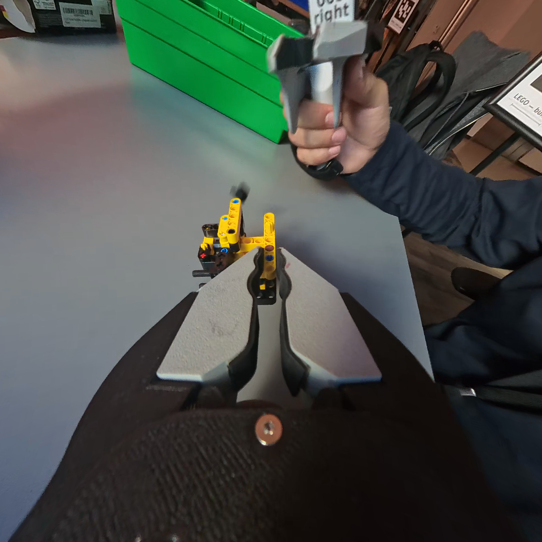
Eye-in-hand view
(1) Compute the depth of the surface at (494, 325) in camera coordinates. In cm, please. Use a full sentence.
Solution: From the lens, the surface at (494, 325) is about 28.2 centimeters away.
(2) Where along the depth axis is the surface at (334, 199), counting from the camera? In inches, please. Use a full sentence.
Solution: Measured from the camera, the surface at (334, 199) is 12.8 inches away.
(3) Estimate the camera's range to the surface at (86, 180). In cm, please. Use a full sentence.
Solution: Looking through the camera, the surface at (86, 180) is about 20.6 centimeters away.
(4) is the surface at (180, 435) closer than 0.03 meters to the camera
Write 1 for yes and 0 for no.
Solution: 0
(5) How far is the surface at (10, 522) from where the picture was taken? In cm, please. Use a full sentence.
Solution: The surface at (10, 522) sits 9.5 centimeters from the camera.
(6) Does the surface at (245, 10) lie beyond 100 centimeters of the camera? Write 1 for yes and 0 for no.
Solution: 0
